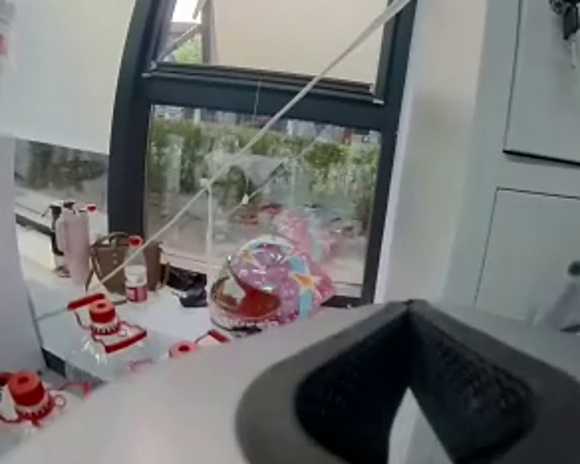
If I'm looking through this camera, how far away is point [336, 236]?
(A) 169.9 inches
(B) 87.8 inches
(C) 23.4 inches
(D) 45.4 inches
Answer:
(D)
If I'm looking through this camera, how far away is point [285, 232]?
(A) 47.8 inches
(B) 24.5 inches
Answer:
(A)
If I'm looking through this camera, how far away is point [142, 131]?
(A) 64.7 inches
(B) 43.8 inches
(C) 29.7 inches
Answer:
(B)
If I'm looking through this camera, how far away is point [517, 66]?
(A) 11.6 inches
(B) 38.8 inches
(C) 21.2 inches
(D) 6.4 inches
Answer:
(D)
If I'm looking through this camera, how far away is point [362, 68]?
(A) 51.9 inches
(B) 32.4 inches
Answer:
(B)
